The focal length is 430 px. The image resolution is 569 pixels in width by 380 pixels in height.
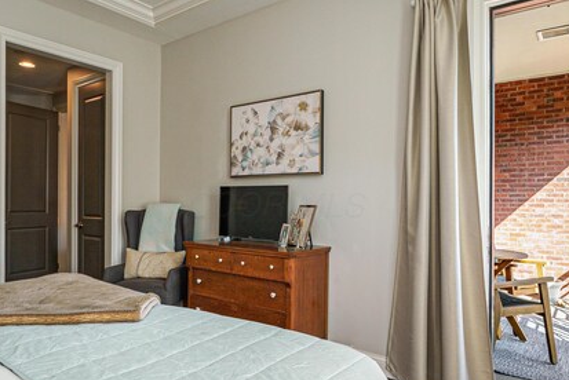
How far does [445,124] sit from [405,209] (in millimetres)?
535

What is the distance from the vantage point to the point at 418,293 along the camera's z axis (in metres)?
2.41

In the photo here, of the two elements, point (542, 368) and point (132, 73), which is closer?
point (542, 368)

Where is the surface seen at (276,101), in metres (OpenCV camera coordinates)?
(-0.06, -0.67, 3.27)

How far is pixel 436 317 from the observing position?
243 cm

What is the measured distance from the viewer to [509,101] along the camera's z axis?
5.40 meters

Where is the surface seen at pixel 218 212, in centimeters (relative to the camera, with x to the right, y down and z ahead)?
(-56, 20, 362)

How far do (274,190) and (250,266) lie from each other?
2.01ft

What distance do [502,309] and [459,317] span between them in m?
0.84

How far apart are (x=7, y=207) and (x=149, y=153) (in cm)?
173

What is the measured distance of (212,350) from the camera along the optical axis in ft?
4.04

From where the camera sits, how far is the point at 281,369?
3.62 ft

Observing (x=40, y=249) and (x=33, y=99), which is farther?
(x=33, y=99)

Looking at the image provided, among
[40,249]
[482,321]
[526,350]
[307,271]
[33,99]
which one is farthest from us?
[33,99]

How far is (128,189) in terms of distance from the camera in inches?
155

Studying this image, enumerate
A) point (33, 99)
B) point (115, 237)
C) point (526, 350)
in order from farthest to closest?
point (33, 99)
point (115, 237)
point (526, 350)

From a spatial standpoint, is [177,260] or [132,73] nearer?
[177,260]

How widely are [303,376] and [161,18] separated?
3401mm

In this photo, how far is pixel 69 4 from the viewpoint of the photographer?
3390mm

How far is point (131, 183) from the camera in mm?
3944

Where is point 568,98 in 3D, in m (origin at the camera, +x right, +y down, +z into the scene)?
(3.26, -1.04, 5.04)

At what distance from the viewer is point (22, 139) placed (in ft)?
15.4

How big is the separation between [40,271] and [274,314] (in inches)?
135
